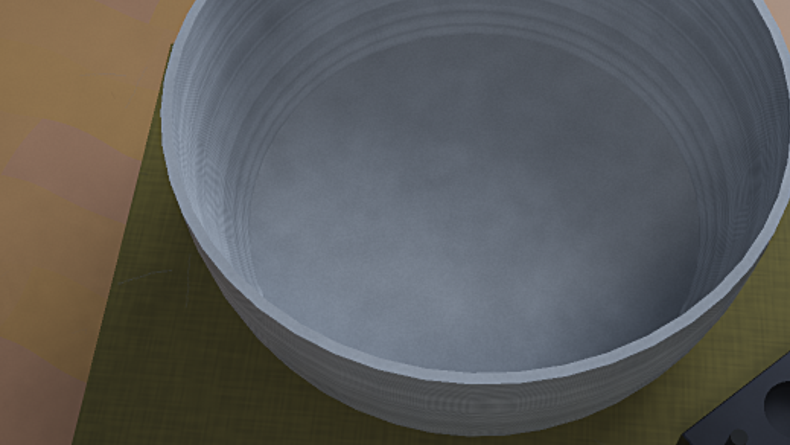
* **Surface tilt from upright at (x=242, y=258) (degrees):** 22
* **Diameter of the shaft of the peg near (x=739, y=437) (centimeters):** 0.5
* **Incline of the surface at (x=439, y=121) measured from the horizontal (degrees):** 0
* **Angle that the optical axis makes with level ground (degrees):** 60
